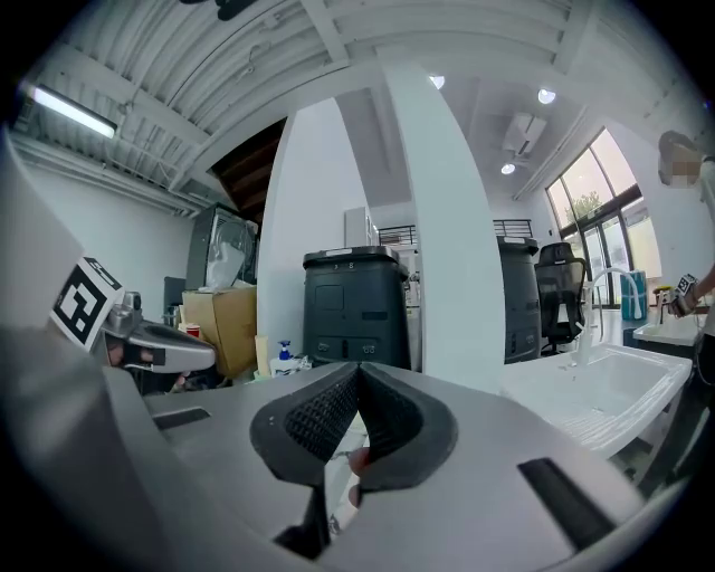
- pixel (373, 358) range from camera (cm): 75.2
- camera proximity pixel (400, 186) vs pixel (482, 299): pixel (482, 299)
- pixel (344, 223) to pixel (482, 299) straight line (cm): 196.7
